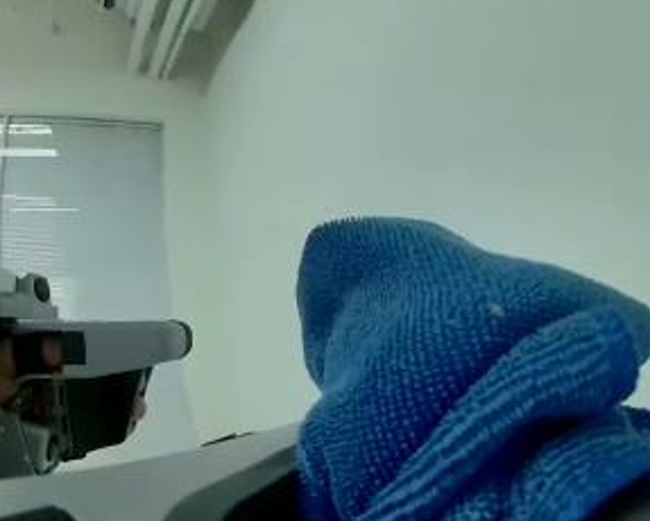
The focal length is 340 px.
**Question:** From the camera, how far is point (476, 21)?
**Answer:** Approximately 0.59 m.

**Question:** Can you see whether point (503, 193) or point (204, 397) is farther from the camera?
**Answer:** Point (204, 397).

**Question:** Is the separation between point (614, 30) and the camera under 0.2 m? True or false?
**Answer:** False.

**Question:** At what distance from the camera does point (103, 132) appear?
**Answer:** Approximately 2.11 m.

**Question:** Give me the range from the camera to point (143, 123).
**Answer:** Approximately 2.24 m.

